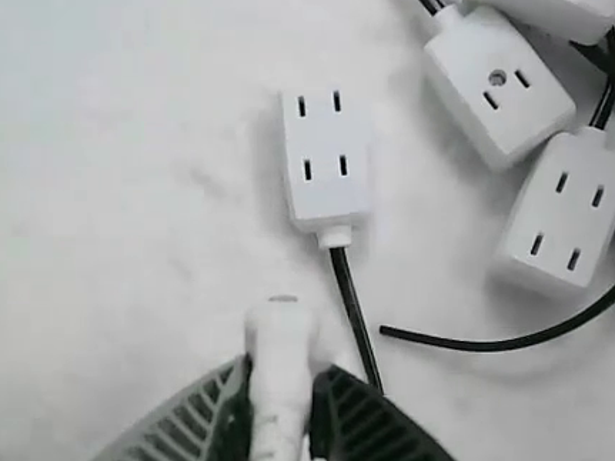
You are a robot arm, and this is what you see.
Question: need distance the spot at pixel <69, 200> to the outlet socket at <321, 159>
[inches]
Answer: It comes to 4.1 inches.

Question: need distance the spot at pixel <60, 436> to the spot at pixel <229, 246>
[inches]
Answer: It comes to 3.8 inches.

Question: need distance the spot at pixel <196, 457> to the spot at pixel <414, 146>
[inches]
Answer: It comes to 6.4 inches.

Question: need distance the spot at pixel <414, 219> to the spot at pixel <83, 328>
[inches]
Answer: It comes to 5.2 inches.

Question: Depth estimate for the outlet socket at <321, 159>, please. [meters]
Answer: 0.226 meters from the camera.

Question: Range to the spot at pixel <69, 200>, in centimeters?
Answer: Looks like 25.6 centimeters.

